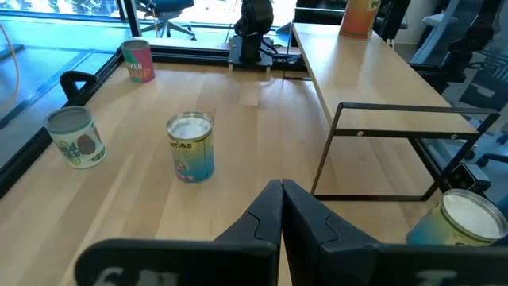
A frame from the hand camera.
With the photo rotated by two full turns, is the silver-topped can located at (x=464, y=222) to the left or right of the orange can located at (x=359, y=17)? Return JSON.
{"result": "right"}
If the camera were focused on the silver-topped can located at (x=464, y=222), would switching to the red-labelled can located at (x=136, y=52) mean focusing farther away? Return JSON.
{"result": "yes"}
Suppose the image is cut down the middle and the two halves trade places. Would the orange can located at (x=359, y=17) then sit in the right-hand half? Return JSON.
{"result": "no"}
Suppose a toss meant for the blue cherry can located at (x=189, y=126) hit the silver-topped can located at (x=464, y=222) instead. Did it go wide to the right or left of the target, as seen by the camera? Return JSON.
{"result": "right"}
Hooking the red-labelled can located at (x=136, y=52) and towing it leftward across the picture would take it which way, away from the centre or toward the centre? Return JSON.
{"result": "away from the centre"}
